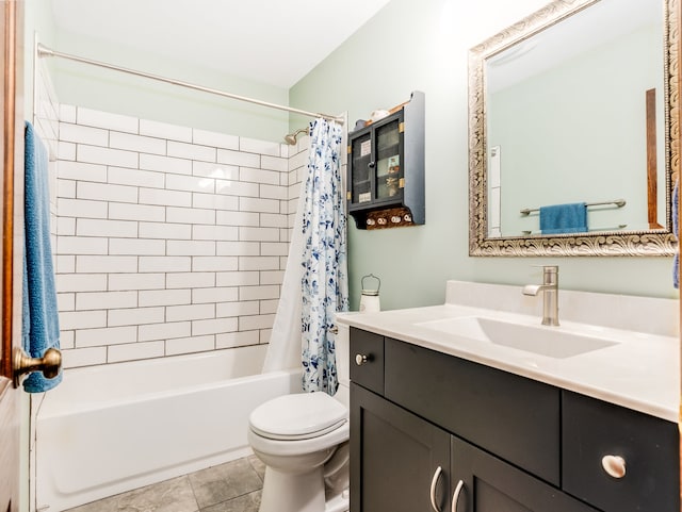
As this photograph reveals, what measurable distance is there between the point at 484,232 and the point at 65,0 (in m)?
2.39

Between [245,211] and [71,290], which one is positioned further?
[245,211]

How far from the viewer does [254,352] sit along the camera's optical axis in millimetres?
2744

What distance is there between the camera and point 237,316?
271 cm

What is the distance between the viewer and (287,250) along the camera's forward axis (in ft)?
9.57

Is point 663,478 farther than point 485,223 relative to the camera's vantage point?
No

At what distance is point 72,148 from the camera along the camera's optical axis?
2.19 meters

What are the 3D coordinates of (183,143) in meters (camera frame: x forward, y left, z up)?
(2.53, 1.06, 0.77)

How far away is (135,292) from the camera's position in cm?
237

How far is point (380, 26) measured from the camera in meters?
2.00

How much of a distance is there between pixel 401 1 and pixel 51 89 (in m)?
1.84

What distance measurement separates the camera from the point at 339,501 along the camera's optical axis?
5.40ft

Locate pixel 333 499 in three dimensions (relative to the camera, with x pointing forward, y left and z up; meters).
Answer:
(1.66, 0.04, -1.08)

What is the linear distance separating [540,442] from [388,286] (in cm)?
128

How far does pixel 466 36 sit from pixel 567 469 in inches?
61.5

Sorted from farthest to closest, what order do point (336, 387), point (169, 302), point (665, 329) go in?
point (169, 302) > point (336, 387) > point (665, 329)

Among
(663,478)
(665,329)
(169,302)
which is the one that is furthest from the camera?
(169,302)

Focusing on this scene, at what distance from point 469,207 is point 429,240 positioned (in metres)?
0.26

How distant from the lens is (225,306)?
2664 millimetres

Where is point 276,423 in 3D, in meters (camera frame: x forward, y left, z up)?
(1.48, 0.26, -0.67)

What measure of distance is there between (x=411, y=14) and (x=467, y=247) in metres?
1.18

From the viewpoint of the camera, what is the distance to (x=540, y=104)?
129 centimetres

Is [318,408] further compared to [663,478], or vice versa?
[318,408]
